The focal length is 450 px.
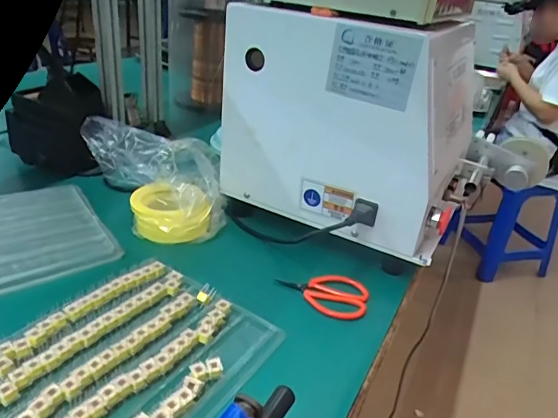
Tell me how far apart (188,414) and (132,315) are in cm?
13.7

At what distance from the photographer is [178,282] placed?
1.744 ft

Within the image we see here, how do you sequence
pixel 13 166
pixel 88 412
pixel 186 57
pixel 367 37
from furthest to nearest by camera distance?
pixel 186 57 > pixel 13 166 > pixel 367 37 > pixel 88 412

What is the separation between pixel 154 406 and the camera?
1.264 ft

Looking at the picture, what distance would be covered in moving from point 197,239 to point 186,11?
25.63 inches

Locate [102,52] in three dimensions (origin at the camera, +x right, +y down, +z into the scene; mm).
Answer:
(-304, -269, 781)

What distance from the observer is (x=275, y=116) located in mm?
599

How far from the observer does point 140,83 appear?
896mm

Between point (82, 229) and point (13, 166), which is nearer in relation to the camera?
point (82, 229)

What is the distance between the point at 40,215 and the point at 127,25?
0.401 meters

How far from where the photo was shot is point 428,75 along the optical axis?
18.64 inches

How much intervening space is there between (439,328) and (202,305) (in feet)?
4.391

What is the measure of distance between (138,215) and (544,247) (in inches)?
68.21

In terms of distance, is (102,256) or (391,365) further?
(391,365)

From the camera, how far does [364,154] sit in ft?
1.835

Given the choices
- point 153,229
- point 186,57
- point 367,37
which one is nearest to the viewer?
point 367,37

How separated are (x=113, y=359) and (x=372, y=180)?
0.350 meters

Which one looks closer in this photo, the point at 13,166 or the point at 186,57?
the point at 13,166

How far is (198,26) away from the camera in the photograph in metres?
1.060

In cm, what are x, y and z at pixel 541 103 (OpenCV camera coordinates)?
(85.2, -34.3, 147.5)

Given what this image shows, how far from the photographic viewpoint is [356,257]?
61.6cm

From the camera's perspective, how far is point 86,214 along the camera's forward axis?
2.122 ft

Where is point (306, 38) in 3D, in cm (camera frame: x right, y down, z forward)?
(3.2, -19.9, 52.9)
